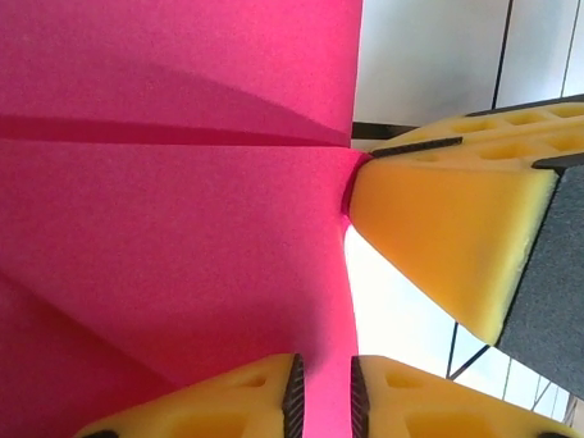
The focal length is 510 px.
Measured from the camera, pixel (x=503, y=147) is 9.9 centimeters away.
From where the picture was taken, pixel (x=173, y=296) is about 8.5 centimeters away.
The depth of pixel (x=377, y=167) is 10.3 centimeters.
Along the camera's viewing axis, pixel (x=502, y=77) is 18.2 centimeters out.
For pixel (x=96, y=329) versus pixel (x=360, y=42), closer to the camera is pixel (x=96, y=329).
